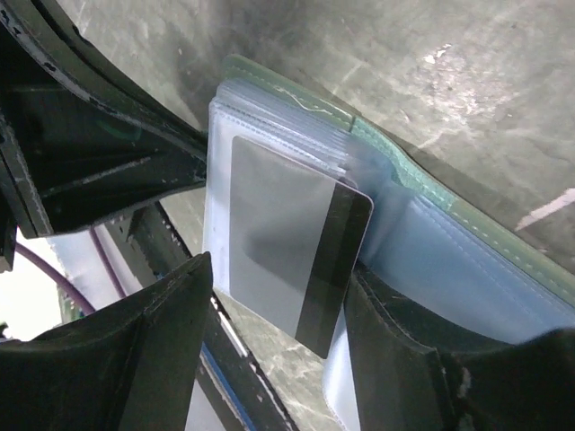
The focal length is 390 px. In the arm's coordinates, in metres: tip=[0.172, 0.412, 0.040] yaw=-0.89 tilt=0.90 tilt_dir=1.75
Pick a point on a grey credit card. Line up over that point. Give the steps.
Grey credit card: at (300, 215)
Going straight down, the gripper lands at: (274, 262)
Offset right in the picture: about 0.012 m
Offset up in the picture: about 0.025 m
Picture right, in the arm's axes = (cos(yaw), sin(yaw)) = (cos(-0.89), sin(-0.89)) = (0.629, -0.777)
Picture up, in the arm's axes = (-sin(yaw), cos(yaw)) = (0.777, 0.629)
Move = offset right * picture right + offset up * picture up = 0.012 * (0.629, -0.777) + 0.025 * (0.777, 0.629) = (0.027, 0.006) m
Target = tip + move = (0.172, 0.412) + (0.027, 0.006) = (0.199, 0.418) m
Length of the move = sqrt(0.027^2 + 0.006^2) = 0.028 m
Lined up to begin with (within 0.02 m)? 0.028 >= 0.02, so no
